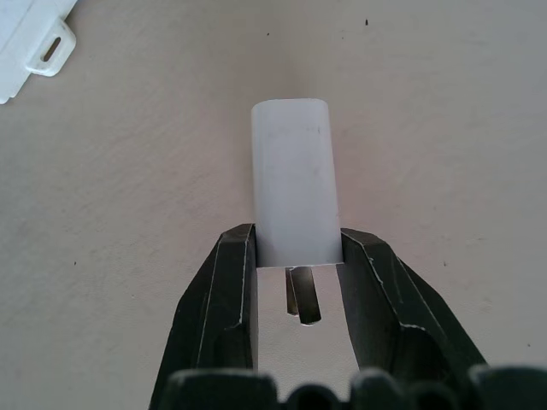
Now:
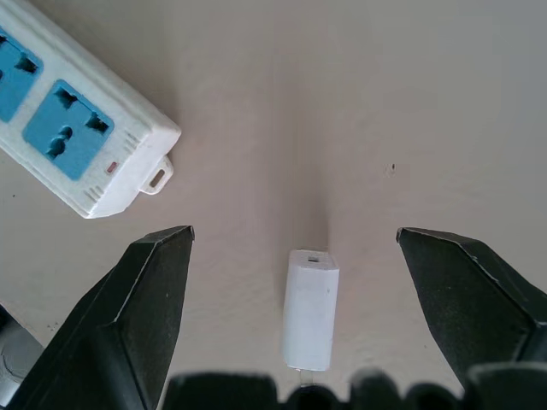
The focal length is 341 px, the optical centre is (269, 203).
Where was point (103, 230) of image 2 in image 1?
out of view
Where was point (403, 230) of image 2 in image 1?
on the gripper
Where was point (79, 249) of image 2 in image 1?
out of view
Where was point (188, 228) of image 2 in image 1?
on the gripper
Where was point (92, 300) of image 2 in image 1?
on the gripper
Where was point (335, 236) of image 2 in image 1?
hidden
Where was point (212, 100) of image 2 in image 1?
out of view
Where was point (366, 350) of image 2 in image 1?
hidden
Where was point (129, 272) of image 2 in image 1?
on the gripper
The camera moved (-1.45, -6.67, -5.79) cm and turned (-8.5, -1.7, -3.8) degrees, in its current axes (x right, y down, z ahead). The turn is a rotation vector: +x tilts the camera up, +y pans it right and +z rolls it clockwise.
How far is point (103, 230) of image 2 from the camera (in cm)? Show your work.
Same point in image 1: out of view, so can't triangulate
Depth ≈ 19.0 cm
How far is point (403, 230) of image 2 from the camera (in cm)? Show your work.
Same point in image 1: it moves with the camera, so can't triangulate
Depth ≈ 10.4 cm
